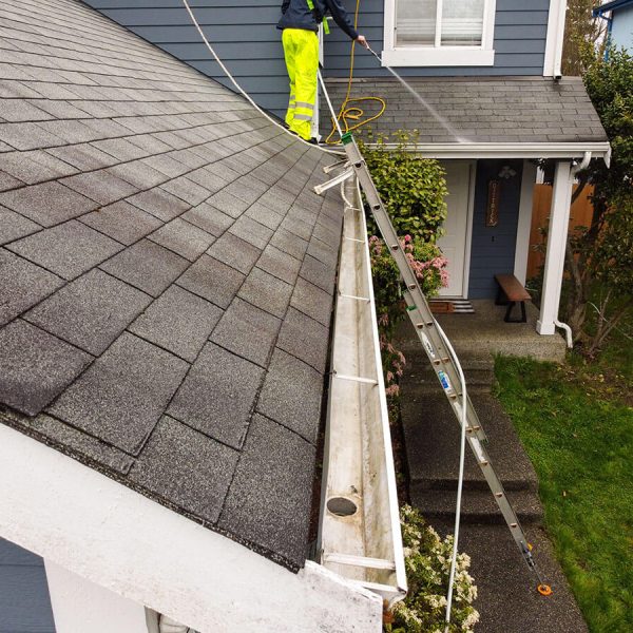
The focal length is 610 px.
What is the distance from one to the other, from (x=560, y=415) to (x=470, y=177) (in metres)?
4.17

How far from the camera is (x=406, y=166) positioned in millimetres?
6930

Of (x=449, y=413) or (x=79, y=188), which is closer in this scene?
(x=79, y=188)

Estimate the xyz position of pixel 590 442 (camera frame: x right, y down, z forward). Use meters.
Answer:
(3.12, 1.44, 6.97)

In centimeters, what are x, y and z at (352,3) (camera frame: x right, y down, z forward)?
(50, -428, 835)

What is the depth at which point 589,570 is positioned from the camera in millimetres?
5051

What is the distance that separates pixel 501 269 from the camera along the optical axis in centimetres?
1016

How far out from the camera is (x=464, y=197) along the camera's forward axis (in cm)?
997

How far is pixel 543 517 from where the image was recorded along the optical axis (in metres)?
5.60

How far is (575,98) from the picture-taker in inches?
329

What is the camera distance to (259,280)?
246 cm

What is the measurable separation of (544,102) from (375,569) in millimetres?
8289

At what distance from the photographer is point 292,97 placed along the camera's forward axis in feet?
22.5

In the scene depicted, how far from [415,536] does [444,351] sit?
1.35 metres

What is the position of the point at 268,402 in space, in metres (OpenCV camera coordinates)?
(-0.12, 0.22, 1.59)

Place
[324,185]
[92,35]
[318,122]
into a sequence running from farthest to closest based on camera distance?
[318,122] → [92,35] → [324,185]

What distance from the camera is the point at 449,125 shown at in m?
8.09

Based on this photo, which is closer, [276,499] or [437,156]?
[276,499]

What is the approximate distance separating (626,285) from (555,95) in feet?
9.20

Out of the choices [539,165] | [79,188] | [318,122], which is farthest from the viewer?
[539,165]

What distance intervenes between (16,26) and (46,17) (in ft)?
3.84

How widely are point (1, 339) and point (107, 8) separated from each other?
7381mm

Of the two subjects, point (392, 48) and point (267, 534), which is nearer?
point (267, 534)
